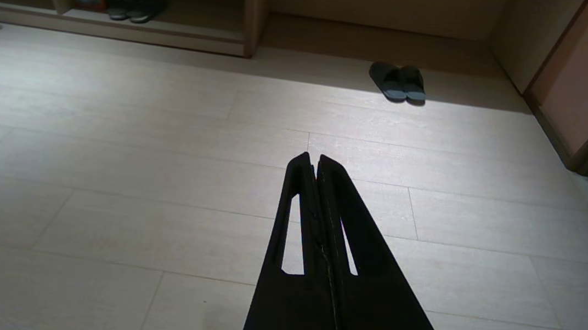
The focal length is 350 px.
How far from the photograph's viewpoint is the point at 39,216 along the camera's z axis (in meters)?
0.842

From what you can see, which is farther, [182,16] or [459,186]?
[182,16]

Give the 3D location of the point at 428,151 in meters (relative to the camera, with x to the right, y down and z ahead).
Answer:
(0.453, -0.046, 1.206)

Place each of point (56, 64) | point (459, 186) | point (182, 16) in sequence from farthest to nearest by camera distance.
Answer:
point (182, 16) > point (56, 64) > point (459, 186)

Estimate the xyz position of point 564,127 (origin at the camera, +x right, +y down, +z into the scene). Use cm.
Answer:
(97.5, -13.4, 128.5)

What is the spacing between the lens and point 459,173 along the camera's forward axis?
1142 mm

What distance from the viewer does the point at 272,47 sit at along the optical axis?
1.631 meters

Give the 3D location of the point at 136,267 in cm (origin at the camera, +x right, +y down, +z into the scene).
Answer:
(-35.4, 23.2, 77.8)

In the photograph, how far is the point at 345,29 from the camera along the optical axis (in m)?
1.852

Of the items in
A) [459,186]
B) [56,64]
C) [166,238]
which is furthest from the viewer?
[56,64]

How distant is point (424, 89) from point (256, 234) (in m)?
1.021

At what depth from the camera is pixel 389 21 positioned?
74.61 inches

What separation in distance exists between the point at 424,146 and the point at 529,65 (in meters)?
0.715

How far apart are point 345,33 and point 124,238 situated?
57.47 inches

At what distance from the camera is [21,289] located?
0.709 metres

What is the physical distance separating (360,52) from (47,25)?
138.6 cm

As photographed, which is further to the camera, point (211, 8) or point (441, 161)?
point (211, 8)

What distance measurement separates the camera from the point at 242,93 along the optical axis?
1.339 m

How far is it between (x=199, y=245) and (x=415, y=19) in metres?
1.647

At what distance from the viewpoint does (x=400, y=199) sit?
3.383ft

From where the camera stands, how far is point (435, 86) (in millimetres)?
1537

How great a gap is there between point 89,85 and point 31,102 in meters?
0.187

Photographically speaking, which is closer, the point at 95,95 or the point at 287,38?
the point at 95,95
